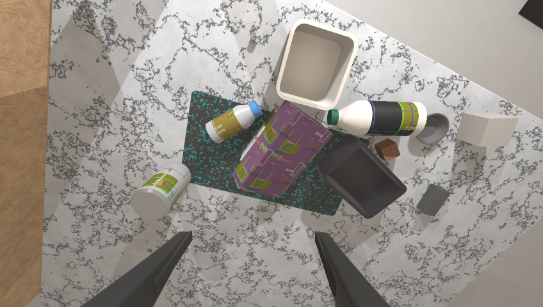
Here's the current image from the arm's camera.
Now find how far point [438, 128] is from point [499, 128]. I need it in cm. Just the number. 8.9
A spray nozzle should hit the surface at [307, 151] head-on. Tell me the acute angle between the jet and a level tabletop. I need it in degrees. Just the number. 59
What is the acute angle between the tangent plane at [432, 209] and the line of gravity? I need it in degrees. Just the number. 89
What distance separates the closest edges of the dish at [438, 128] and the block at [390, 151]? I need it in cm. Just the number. 4.6
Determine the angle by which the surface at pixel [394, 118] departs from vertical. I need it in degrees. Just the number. 76
